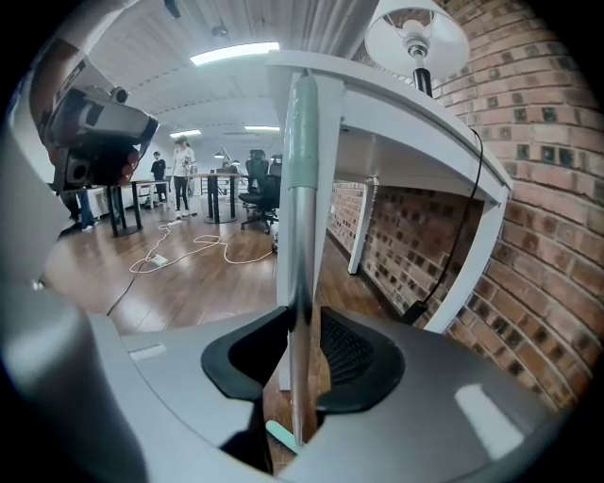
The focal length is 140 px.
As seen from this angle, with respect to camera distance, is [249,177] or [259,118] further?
[259,118]

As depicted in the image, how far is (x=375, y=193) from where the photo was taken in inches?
35.52

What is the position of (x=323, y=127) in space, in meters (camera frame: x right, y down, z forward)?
(0.017, -0.099, 0.108)

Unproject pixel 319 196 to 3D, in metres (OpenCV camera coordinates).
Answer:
(0.015, -0.040, 0.133)

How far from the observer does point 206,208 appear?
3.11 m

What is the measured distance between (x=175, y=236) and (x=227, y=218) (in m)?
0.99

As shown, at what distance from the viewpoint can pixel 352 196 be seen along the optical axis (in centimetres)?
126.7

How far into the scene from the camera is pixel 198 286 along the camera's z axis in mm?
776

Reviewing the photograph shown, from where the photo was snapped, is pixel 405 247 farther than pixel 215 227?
No

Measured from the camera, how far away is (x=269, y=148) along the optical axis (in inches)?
189.60

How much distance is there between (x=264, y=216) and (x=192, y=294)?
4.915ft

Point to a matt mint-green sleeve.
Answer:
(303,141)

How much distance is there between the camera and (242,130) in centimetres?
435.5

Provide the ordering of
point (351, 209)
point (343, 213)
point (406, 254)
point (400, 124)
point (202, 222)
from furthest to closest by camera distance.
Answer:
point (202, 222), point (343, 213), point (351, 209), point (406, 254), point (400, 124)

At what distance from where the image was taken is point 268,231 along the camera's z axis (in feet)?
5.89

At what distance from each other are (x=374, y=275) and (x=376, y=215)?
1.335 feet

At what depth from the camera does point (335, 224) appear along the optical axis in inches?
66.43

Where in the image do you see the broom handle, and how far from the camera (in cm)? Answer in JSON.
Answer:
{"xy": [300, 274], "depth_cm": 9.8}

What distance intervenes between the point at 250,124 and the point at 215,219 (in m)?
4.61
